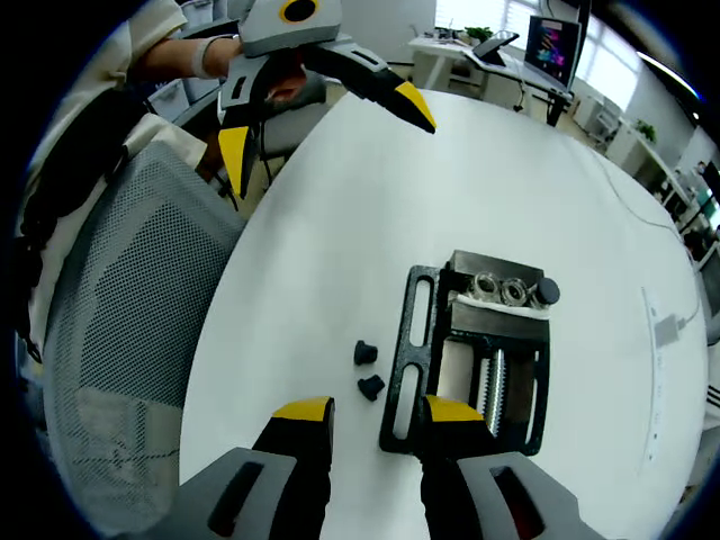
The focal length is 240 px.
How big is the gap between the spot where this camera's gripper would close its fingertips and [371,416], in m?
0.04

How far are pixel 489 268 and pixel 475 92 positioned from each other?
3407 mm

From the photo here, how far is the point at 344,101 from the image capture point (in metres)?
0.37

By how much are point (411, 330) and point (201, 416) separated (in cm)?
20.0

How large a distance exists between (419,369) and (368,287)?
77 mm

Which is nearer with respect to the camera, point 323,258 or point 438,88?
point 323,258

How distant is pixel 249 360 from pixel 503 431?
19.8 cm

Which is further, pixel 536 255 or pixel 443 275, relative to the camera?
pixel 536 255

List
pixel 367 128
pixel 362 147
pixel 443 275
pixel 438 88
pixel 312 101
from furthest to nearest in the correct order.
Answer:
1. pixel 438 88
2. pixel 312 101
3. pixel 367 128
4. pixel 362 147
5. pixel 443 275

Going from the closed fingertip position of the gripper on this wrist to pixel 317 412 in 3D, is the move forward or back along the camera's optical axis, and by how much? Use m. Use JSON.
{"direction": "back", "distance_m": 0.036}

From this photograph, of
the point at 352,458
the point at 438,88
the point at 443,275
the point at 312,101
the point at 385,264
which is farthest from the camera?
the point at 438,88

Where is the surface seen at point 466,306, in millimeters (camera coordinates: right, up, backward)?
(58, -14, -141)

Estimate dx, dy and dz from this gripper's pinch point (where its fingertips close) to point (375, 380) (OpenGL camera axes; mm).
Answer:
(-2, -6, -33)

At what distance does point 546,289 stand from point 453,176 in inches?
7.53

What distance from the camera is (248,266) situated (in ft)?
0.69

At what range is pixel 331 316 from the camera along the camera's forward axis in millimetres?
186

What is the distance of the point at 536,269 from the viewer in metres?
0.15

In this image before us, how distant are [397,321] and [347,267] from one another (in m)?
0.06

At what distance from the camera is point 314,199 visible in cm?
24.3

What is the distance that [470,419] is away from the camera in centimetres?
7.8

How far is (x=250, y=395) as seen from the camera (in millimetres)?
158

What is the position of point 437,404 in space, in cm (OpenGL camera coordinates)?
(2.8, -5.2, -9.2)

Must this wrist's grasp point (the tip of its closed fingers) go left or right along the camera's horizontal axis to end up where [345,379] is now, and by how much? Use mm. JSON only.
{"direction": "left", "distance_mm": 24}

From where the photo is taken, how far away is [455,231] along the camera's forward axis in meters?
0.22

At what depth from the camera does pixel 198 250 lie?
0.21 m

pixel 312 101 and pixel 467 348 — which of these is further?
pixel 312 101

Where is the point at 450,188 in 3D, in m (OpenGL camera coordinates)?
(0.089, 0.110, -0.248)
